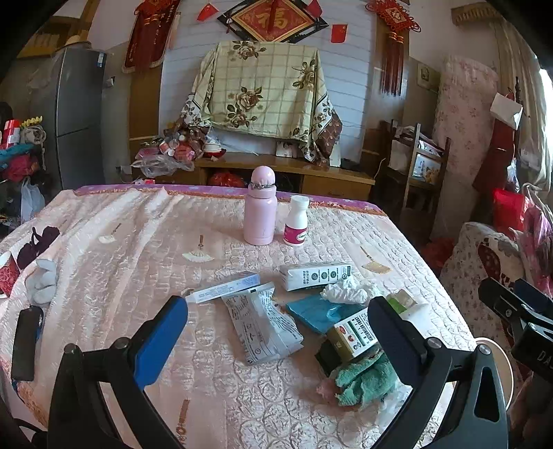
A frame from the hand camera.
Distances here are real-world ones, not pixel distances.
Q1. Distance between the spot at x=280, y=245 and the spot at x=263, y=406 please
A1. 343 millimeters

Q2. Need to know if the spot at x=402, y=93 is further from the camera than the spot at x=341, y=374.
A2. Yep

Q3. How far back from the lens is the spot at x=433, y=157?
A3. 1157 millimeters

